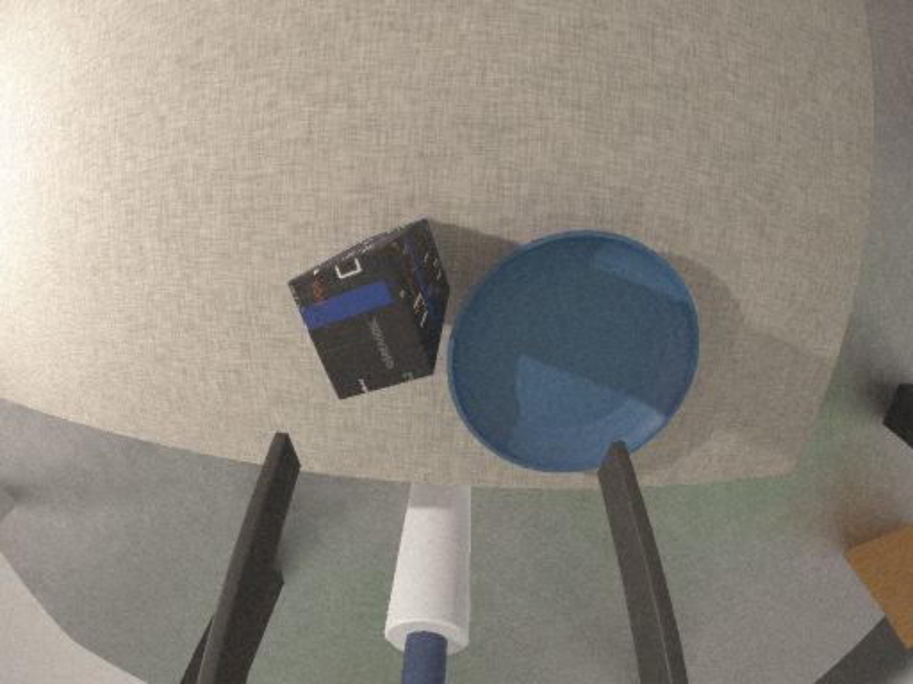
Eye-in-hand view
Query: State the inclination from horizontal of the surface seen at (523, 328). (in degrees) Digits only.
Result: 0
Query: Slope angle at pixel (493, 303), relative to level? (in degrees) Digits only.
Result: 31
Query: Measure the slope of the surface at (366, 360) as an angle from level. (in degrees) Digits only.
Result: 0
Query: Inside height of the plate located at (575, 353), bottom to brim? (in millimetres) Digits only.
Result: 19
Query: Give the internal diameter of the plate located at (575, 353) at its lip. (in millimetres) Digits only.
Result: 154
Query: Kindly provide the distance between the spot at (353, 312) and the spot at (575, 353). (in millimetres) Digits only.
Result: 168
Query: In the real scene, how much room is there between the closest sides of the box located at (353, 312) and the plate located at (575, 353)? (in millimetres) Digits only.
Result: 8
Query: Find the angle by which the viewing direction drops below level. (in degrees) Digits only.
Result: 69
